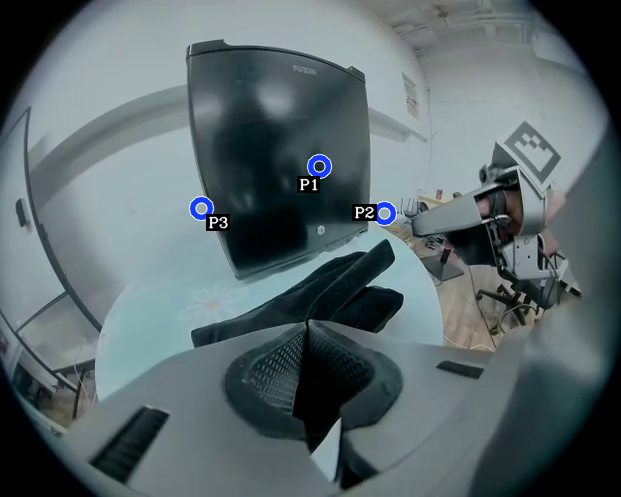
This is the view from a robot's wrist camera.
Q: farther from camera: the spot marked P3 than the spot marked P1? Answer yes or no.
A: Yes.
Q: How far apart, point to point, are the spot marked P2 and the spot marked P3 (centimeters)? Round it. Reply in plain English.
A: Around 181cm.
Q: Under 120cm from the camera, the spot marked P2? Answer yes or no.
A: No.
